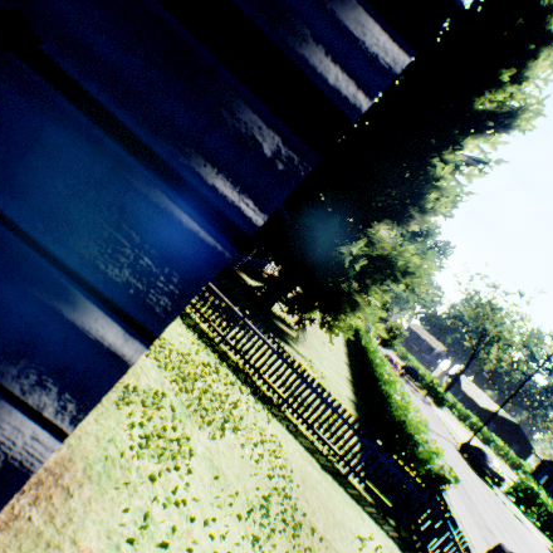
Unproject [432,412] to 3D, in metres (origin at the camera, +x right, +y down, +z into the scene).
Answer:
(17.49, 14.99, 47.96)

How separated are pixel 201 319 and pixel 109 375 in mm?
12103

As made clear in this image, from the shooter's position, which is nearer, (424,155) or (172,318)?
(172,318)

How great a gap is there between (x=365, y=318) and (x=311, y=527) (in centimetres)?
1429

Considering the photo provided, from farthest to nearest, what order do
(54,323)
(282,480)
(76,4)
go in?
(282,480), (54,323), (76,4)

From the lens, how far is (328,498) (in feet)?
32.2

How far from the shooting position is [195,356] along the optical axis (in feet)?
33.7

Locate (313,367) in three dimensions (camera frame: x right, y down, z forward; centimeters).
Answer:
(170, 416, 1959)

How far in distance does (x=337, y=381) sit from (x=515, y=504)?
26.2 meters

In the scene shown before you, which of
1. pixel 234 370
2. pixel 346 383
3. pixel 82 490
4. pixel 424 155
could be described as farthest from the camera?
pixel 346 383

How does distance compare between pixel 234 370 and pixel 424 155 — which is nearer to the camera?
pixel 234 370

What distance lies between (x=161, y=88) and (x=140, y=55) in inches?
2.4

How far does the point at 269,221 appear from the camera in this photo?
773 inches

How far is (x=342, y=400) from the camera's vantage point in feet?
61.4

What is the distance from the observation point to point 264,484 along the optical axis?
812 centimetres

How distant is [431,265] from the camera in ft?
62.7

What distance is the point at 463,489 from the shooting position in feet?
77.2

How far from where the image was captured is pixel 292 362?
12025 mm

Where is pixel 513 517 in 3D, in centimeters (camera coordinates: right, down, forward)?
(1562, 1569, 2923)

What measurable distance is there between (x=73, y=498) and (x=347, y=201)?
17604 mm

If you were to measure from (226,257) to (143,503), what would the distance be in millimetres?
5831

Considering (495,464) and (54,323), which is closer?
(54,323)

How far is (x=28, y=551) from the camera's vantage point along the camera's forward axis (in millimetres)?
3981
